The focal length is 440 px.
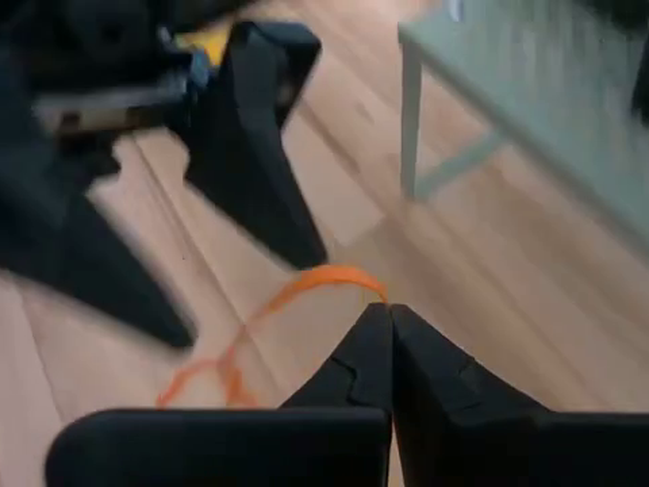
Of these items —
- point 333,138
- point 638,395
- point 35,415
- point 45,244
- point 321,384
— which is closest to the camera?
point 321,384

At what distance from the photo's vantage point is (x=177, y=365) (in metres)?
0.315

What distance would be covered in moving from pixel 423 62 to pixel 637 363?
9.08 inches

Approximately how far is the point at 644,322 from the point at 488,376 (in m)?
0.281

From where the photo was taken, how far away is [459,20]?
0.690ft

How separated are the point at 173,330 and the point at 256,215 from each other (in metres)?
0.057

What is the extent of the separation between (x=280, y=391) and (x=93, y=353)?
145 mm

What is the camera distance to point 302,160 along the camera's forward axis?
1.243 ft

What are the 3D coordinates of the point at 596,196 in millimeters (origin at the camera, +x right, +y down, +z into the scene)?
(105, -18, 161)

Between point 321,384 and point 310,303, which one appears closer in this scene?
point 321,384

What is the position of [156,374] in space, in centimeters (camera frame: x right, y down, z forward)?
(-11.8, 9.2, 31.4)

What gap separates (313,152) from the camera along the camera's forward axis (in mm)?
381

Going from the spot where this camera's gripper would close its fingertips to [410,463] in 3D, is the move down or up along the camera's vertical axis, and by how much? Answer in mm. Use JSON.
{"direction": "down", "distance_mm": 20}

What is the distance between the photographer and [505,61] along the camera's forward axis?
194 millimetres

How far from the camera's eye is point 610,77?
0.593 feet

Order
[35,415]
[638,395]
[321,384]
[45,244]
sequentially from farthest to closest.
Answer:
[35,415], [638,395], [45,244], [321,384]

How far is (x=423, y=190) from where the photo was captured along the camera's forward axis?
34.6 centimetres

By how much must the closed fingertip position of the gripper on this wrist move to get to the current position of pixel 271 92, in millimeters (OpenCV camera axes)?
(-36, -72, 47)

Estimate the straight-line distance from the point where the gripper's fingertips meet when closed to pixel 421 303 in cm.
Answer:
20.5

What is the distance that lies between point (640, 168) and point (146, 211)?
350 millimetres

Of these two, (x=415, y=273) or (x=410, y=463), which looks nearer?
(x=410, y=463)

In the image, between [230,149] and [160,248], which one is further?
[160,248]

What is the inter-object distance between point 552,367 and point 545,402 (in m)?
0.023

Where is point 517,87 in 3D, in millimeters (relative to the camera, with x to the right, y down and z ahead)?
(85, -69, 187)

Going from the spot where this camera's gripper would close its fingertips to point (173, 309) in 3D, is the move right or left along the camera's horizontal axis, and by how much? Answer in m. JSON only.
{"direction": "left", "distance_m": 0.052}

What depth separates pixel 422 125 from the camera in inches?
14.80

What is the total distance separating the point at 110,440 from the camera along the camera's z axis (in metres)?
0.035
